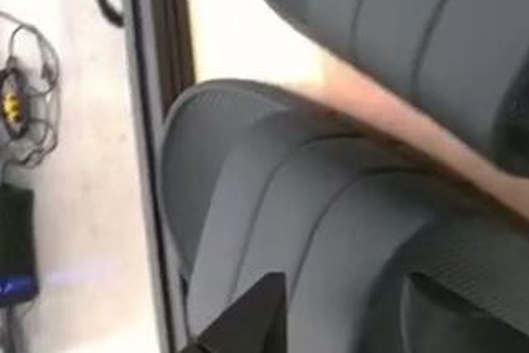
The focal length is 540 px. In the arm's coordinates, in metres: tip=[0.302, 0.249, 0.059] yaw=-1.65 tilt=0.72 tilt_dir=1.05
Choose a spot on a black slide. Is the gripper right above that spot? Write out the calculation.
Black slide: at (307, 210)
Where the gripper would land: (343, 291)
Offset right in the picture ≈ -0.010 m
Offset up in the picture ≈ 0.016 m
Picture right, in the arm's axes = (cos(yaw), sin(yaw)) = (cos(-1.65), sin(-1.65)) = (-0.079, -0.997)
Picture up, in the arm's axes = (-sin(yaw), cos(yaw)) = (0.997, -0.079)
Move = offset right · picture right + offset up · picture up = -0.010 · (-0.079, -0.997) + 0.016 · (0.997, -0.079) = (0.017, 0.009) m
Target = tip + move = (0.302, 0.249) + (0.017, 0.009) = (0.319, 0.258) m
Distance to move = √(0.017² + 0.009²) = 0.019 m
Lined up (within 0.02 m)? 0.019 < 0.02, so yes
